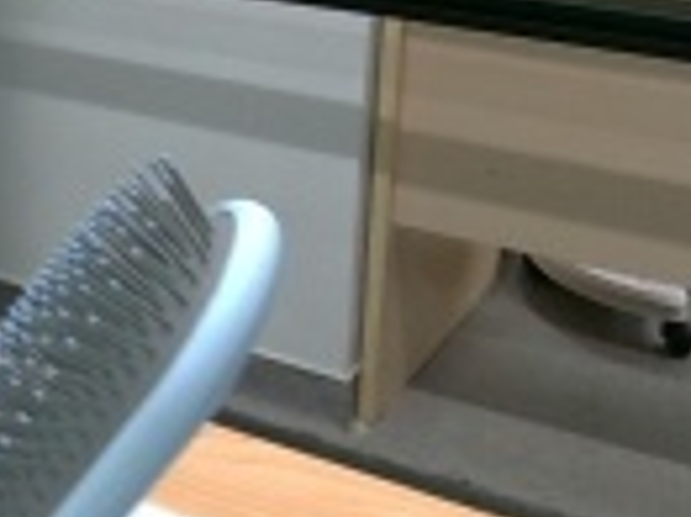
### Distance between the point at x=524, y=240 and the hairbrush at x=102, y=382 please
No need to be exact. Reply in plain English.
Roughly 1.3 metres in a straight line.

### Now determine: the point at x=229, y=229 or the point at x=482, y=55, which is farther from the camera? Reply in plain English.
Farther: the point at x=482, y=55

### between the point at x=683, y=350 and the hairbrush at x=102, y=382 which is further from camera
Reply in plain English.
The point at x=683, y=350 is more distant.

### What is the distance between the point at x=340, y=451 and the point at x=229, y=229, measured point to point? No need to be exact. Reply in plain English.
About 1.4 metres.

### Which is nearer to the camera, would you say: the point at x=524, y=240 or the point at x=176, y=377? Reply in plain English.
That's the point at x=176, y=377.

